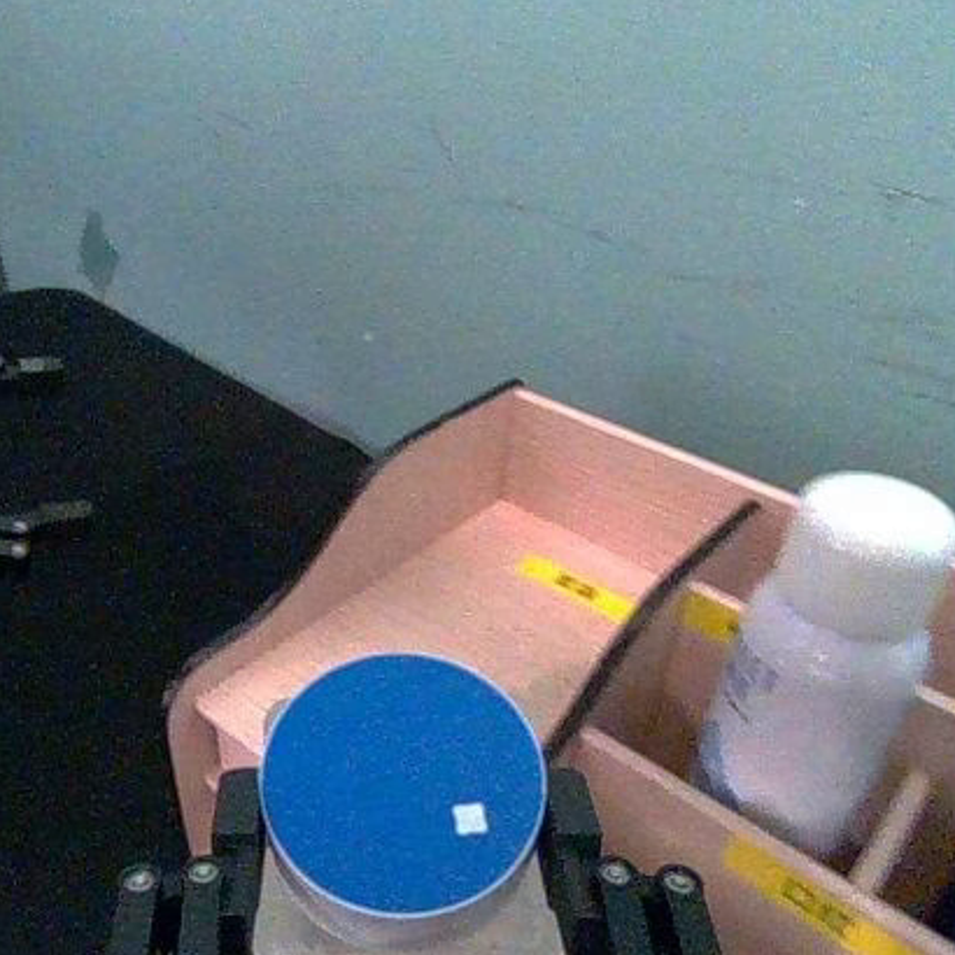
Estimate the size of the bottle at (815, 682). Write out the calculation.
True size ≈ 9.8 cm
Edges: (752, 818), (910, 483)
Apparent size = √((910 - 752)² + (818 - 483)²) = 370 px
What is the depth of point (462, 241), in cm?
47.9
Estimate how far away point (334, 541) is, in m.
0.328
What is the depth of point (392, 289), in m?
0.534
